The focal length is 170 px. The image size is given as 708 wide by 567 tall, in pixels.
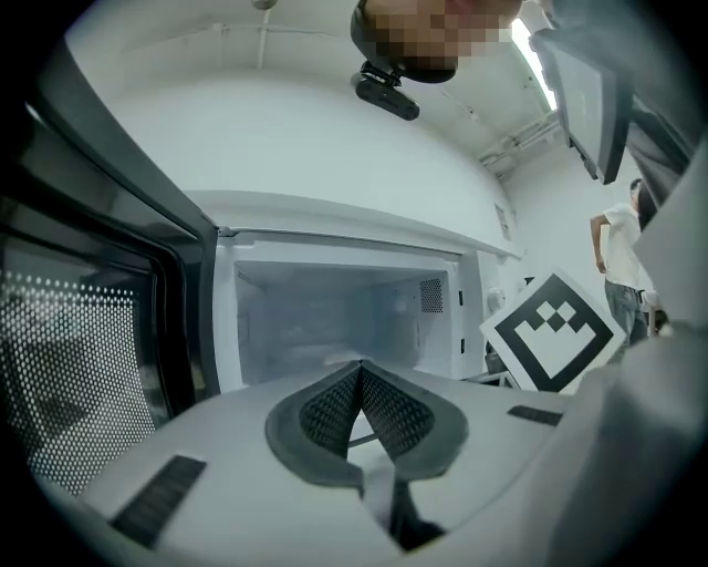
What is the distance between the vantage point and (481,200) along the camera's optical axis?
166.1cm

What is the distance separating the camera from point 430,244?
1.34m

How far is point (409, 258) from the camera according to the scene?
0.21 meters

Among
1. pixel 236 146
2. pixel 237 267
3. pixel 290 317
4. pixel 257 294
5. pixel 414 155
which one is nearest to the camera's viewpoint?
pixel 237 267

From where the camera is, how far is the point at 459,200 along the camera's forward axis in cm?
141.0

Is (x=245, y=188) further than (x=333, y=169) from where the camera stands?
No

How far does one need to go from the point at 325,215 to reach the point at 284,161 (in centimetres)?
40.2

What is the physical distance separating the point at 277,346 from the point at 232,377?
266 mm

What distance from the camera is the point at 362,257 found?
0.18m

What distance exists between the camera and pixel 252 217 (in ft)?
2.68

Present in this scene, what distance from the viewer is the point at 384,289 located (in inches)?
16.06

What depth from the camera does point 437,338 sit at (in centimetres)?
25.5

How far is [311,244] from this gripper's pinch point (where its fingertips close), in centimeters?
11.9

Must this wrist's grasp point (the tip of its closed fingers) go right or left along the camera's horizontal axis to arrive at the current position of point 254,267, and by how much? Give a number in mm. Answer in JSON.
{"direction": "left", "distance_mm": 118}

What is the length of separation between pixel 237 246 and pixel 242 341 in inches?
7.64

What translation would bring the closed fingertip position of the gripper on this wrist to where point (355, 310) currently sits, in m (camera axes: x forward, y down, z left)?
(0.353, 0.027, 0.010)

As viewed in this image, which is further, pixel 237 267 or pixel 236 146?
pixel 236 146

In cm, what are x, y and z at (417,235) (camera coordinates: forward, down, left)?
(129.3, -38.4, -50.1)

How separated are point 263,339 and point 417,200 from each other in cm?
127.8

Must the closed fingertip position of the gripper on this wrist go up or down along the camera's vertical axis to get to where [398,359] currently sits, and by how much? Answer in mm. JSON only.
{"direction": "down", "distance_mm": 116}

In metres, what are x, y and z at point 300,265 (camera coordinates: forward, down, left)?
(0.167, -0.018, 0.058)

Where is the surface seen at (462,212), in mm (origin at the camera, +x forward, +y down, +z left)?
(1397, -685, -1040)

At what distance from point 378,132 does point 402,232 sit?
891 millimetres

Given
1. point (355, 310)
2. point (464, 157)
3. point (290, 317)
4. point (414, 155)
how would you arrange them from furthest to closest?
point (464, 157) > point (414, 155) > point (355, 310) > point (290, 317)

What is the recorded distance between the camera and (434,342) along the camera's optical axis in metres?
0.26

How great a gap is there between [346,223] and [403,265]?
3.041 ft
